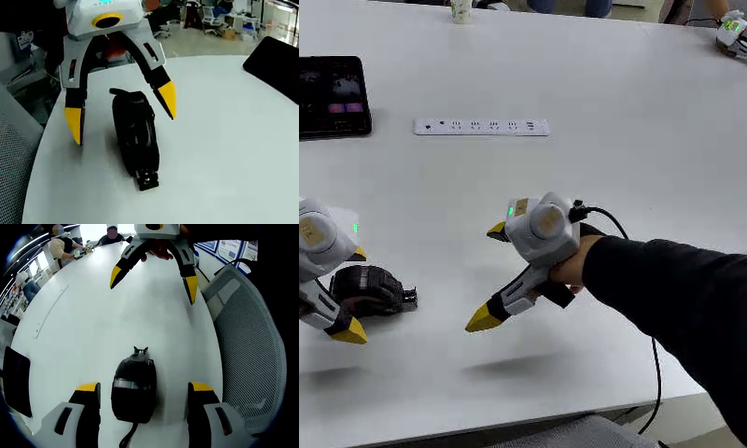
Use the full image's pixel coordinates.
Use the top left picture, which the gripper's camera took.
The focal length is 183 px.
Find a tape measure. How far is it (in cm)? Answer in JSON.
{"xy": [135, 135], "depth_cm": 20.5}
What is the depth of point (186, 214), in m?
0.189
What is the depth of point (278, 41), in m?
0.377
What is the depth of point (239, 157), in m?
0.241
